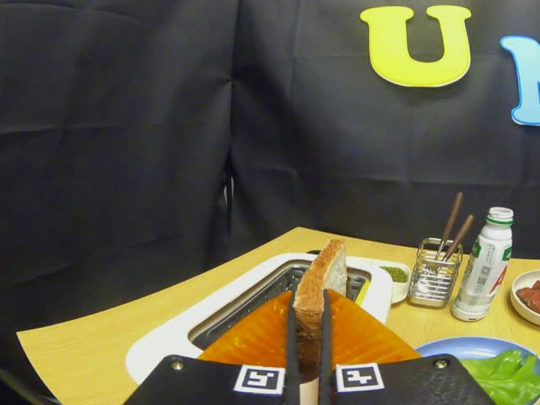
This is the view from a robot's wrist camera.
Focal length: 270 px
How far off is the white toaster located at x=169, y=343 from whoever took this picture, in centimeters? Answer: The distance from the camera to the white toaster located at x=169, y=343 is 13.3 cm.
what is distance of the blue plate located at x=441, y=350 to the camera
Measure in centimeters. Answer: Looking through the camera, the blue plate located at x=441, y=350 is about 25.3 cm away.
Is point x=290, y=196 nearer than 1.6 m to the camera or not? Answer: yes
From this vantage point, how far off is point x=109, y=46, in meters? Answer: The depth of point x=109, y=46 is 0.518 m.
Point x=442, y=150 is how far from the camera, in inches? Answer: The camera sees point x=442, y=150 at a depth of 22.8 in.
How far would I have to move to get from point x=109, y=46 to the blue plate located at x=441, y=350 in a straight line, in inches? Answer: The Euclidean distance from point x=109, y=46 to the blue plate located at x=441, y=350 measures 39.2 in.
